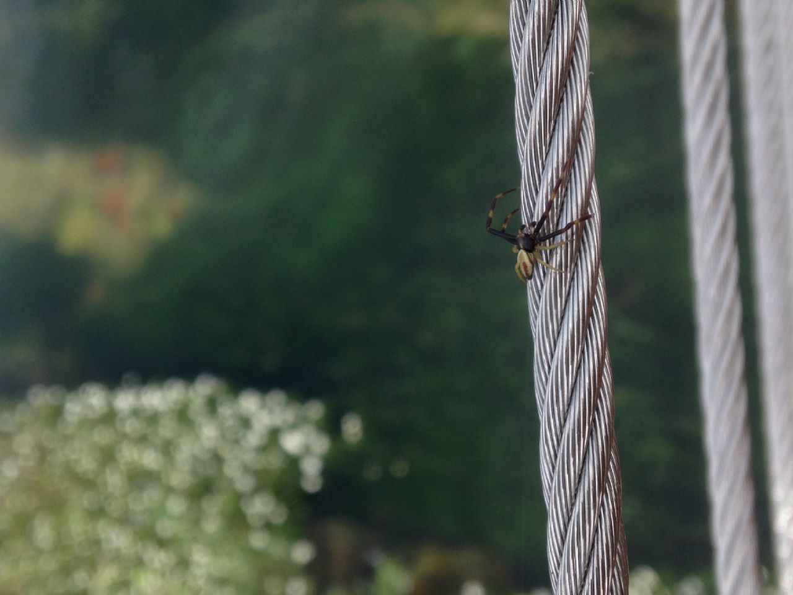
- the spider width (centimetres): 1.3
- the spider distance to camera (centimetres): 12.9
